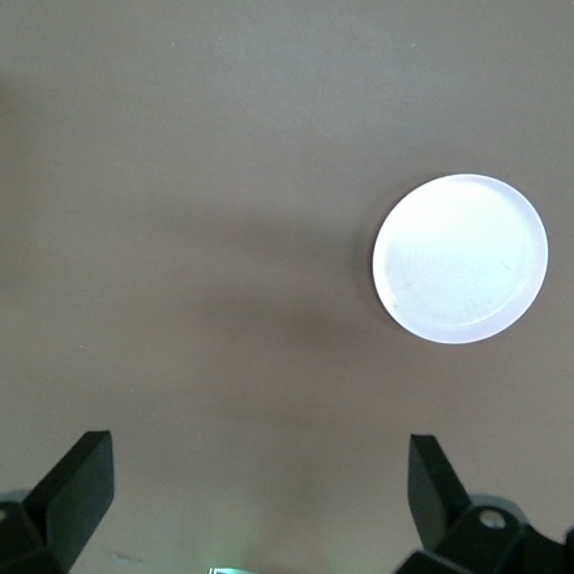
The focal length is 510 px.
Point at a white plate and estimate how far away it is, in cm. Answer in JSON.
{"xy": [459, 261], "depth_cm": 54.9}
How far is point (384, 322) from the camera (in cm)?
56.9
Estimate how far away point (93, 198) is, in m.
0.540
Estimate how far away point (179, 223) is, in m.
0.546
